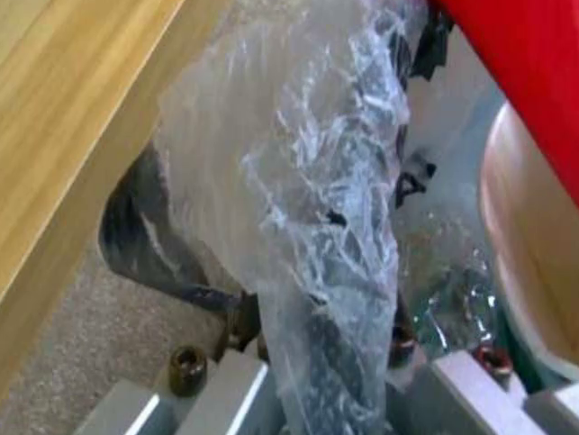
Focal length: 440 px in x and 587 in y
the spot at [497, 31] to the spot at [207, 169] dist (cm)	8.2
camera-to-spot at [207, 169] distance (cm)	11.6
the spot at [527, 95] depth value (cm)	12.7
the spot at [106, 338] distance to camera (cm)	29.6
